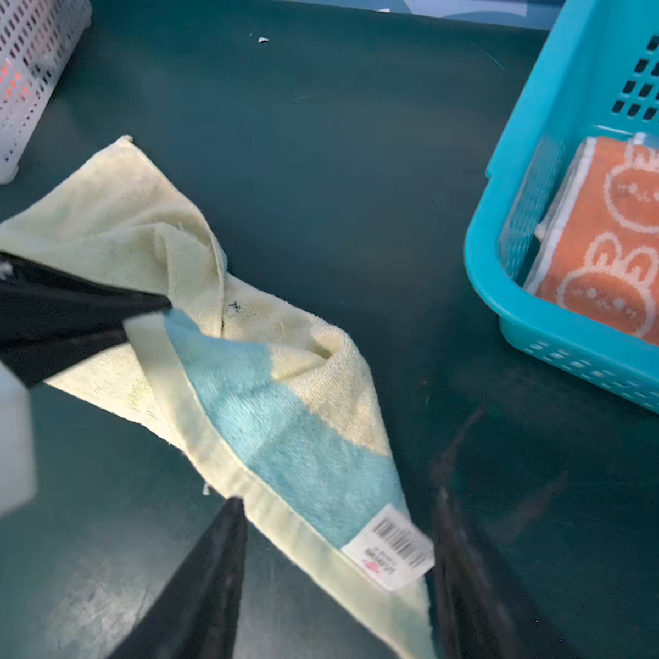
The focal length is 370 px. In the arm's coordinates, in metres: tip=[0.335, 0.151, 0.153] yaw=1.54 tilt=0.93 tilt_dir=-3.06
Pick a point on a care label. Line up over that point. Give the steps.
Care label: at (390, 547)
Where the gripper would land: (353, 510)
Gap right in the image ≈ 0.018 m
Gap up in the image ≈ -0.016 m
Image right, in the arm's axes = (cos(yaw), sin(yaw)) = (cos(1.54), sin(1.54)) = (0.031, 1.000)
Image up, in the arm's axes = (-sin(yaw), cos(yaw)) = (-1.000, 0.031)
Move = gap right × image right + gap up × image up = 0.018 × (0.031, 1.000) + (-0.016) × (-1.000, 0.031) = (0.017, 0.018) m
New position = tip + move = (0.335, 0.151) + (0.017, 0.018) = (0.352, 0.169) m
Distance to move = √(0.017² + 0.018²) = 0.025 m
Lined up before moving (within 0.02 m)? 0.025 ≥ 0.02, so no
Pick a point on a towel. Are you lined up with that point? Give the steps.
Towel: at (277, 378)
Where the gripper would land: (353, 510)
Gap right in the image ≈ -0.035 m
Gap up in the image ≈ 0.057 m
Image right, in the arm's axes = (cos(yaw), sin(yaw)) = (cos(1.54), sin(1.54)) = (0.031, 1.000)
Image up, in the arm's axes = (-sin(yaw), cos(yaw)) = (-1.000, 0.031)
Move = gap right × image right + gap up × image up = -0.035 × (0.031, 1.000) + 0.057 × (-1.000, 0.031) = (-0.058, -0.033) m
New position = tip + move = (0.335, 0.151) + (-0.058, -0.033) = (0.277, 0.118) m
Distance to move = √((-0.058)² + (-0.033)²) = 0.067 m
Lined up (within 0.02 m)? 0.067 ≥ 0.02, so no
